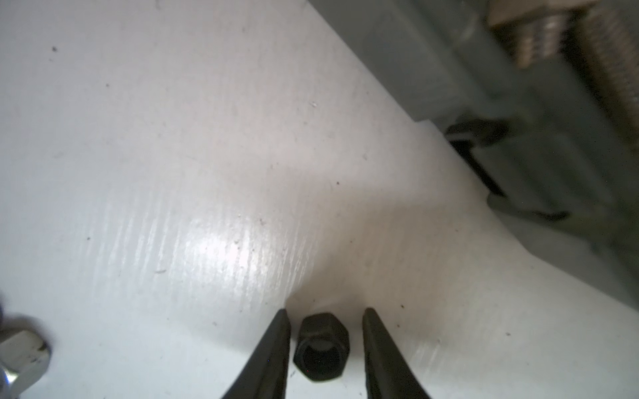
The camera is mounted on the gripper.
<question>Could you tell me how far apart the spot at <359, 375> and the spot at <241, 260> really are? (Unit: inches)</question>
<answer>2.9 in.</answer>
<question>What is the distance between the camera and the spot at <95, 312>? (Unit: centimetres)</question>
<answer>9.5 cm.</answer>
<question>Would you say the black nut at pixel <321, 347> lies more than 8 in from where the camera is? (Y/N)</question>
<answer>N.</answer>
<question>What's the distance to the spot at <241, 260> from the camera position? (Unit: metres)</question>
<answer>0.094 m.</answer>
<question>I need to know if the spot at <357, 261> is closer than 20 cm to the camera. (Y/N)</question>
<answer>Y.</answer>
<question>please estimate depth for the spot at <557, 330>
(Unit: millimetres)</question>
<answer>97 mm.</answer>
